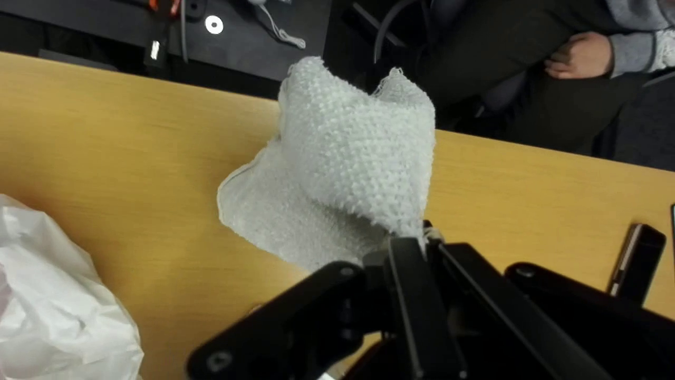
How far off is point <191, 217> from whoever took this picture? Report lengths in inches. approx. 17.0 inches
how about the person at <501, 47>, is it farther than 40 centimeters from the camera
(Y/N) Y
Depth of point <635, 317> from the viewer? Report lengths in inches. approx. 3.9 inches
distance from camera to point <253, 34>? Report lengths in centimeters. approx. 48.2 centimeters
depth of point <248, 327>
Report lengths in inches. approx. 3.6 inches
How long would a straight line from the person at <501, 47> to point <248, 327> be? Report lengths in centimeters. approx. 76.2 centimeters
